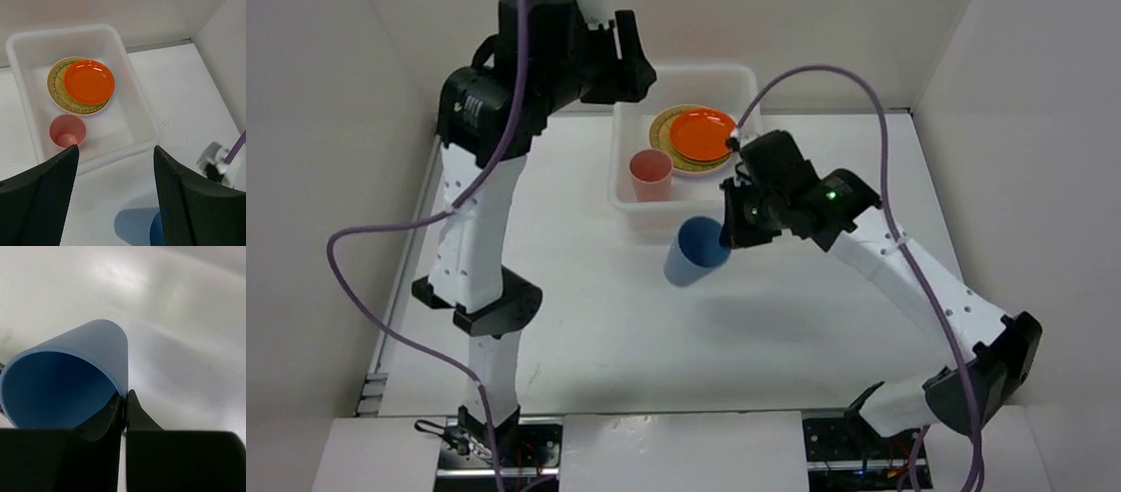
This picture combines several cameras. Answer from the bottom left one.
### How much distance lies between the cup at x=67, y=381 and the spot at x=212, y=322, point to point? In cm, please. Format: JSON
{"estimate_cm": 24}

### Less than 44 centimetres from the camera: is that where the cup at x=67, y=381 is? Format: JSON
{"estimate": true}

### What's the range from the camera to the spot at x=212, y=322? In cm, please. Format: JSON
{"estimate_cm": 31}

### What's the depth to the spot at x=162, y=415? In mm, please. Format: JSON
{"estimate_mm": 384}

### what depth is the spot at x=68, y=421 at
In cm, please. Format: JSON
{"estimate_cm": 17}

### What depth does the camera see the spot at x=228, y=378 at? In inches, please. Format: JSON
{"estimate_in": 13}

